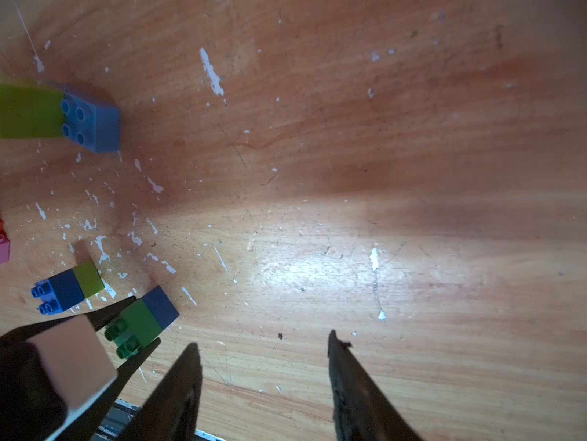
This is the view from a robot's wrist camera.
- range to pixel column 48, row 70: 0.200m
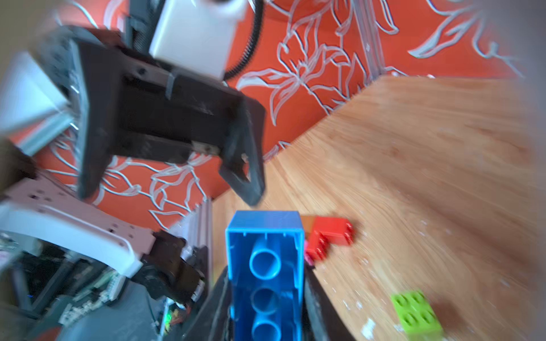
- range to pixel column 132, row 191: 0.638m
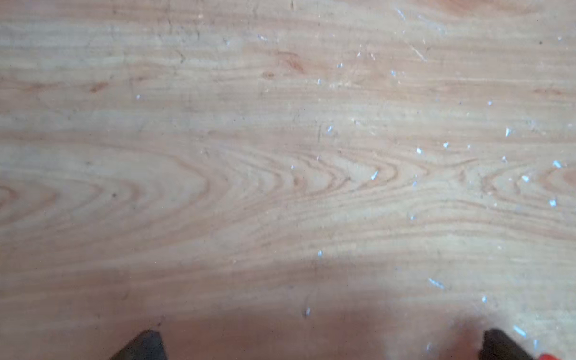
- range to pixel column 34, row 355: 0.130m
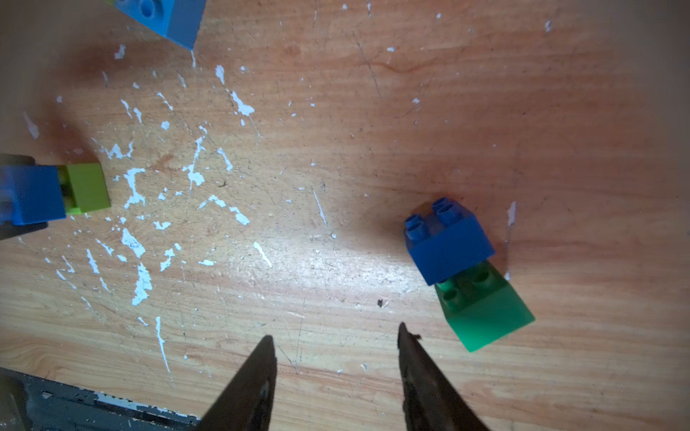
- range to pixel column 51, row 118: 0.178m
